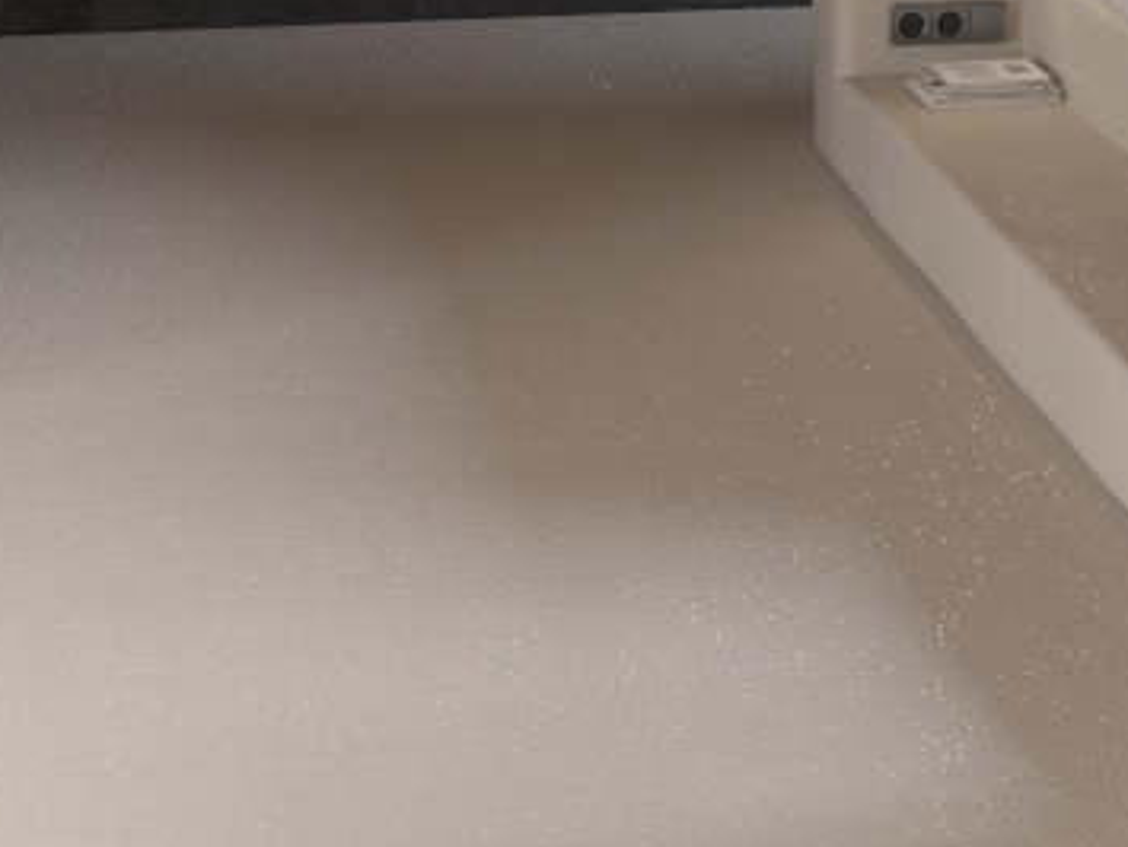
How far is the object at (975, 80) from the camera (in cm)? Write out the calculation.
Edge pixels: (910, 83), (1056, 80)
True size ≈ 29.0 cm
Size in pixels = sqrt((1056 - 910)^2 + (83 - 80)^2) = 146 px
Focal length ≈ 2830 px
Distance = focal length * true size / size in pixels = 2830 * 29.0 / 146 = 562.1 cm
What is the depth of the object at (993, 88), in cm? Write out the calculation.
Edge pixels: (905, 86), (1055, 79)
True size ≈ 29.8 cm
Size in pixels = sqrt((1055 - 905)^2 + (86 - 79)^2) = 150 px
Distance = focal length * true size / size in pixels = 2830 * 29.8 / 150 = 562.2 cm
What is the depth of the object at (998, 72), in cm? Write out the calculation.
Edge pixels: (922, 77), (1052, 73)
True size ≈ 25.7 cm
Size in pixels = sqrt((1052 - 922)^2 + (77 - 73)^2) = 130 px
Distance = focal length * true size / size in pixels = 2830 * 25.7 / 130 = 559.5 cm
